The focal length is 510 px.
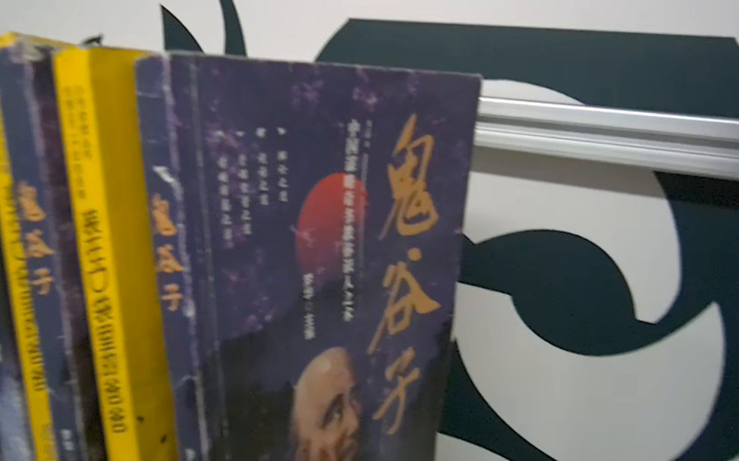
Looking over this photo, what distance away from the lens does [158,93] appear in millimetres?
112

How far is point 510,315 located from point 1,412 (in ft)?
1.114

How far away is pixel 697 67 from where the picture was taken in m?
0.349

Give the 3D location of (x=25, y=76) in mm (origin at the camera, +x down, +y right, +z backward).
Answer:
(-36, -86, -113)

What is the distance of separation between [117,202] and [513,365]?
0.349 metres

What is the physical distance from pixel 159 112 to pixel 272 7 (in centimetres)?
30.8

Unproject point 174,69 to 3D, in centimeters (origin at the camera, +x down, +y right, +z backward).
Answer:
(-3.5, -4.6, -11.2)

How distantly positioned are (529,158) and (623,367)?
0.151 metres

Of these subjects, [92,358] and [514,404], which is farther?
[514,404]

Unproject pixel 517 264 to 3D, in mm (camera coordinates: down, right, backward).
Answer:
(23, 102, -397)

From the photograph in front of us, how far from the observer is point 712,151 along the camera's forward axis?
33.3cm

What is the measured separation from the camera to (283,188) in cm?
14.6

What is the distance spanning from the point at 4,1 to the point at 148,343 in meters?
0.482

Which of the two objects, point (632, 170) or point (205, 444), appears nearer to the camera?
point (205, 444)

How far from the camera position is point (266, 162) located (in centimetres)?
14.0

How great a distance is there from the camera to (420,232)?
0.704ft

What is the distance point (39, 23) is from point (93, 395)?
1.455 feet

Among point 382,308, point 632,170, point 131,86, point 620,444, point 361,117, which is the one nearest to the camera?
point 131,86

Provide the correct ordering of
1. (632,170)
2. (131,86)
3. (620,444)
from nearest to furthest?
1. (131,86)
2. (632,170)
3. (620,444)

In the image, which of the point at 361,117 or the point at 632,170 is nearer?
the point at 361,117

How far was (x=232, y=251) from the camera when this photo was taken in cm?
13.2

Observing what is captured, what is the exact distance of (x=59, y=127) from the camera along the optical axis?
0.119 meters

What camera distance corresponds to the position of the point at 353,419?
193 mm
